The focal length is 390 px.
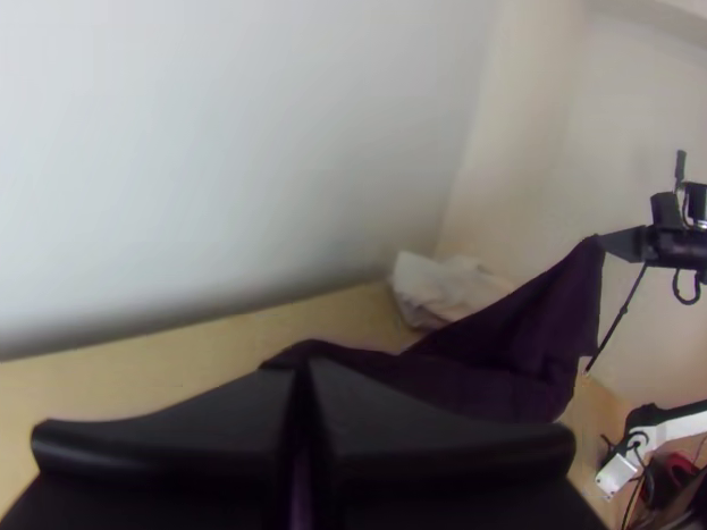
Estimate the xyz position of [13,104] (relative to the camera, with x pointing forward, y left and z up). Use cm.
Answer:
(41.9, 54.7, 27.1)

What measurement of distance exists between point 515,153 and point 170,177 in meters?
1.341

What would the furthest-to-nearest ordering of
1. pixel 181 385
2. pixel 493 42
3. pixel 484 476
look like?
1. pixel 493 42
2. pixel 181 385
3. pixel 484 476

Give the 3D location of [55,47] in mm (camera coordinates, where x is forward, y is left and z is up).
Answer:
(425, 472, 365)

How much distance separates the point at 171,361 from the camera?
0.550m

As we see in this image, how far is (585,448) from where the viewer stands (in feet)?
1.880

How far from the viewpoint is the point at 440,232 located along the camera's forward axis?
138.6cm

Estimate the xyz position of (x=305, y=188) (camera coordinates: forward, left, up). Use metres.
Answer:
(0.910, 0.111, 0.180)

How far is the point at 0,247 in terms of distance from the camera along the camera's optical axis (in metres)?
0.499

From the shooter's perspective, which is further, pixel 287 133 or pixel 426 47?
pixel 426 47

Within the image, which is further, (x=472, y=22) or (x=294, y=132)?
(x=472, y=22)

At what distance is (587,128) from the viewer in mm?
1643

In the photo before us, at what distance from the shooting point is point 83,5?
16.55 inches

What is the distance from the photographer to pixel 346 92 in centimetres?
84.8

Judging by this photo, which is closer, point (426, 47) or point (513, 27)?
point (426, 47)

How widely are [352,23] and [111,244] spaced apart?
2.307 feet

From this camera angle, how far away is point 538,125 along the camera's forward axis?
152.5 cm

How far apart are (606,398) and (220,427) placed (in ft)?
3.093

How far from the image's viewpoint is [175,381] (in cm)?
51.8

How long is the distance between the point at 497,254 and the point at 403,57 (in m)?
1.169

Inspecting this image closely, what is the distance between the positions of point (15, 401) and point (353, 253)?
919mm

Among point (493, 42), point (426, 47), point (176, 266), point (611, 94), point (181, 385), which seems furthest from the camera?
point (611, 94)

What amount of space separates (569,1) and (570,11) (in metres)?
0.053
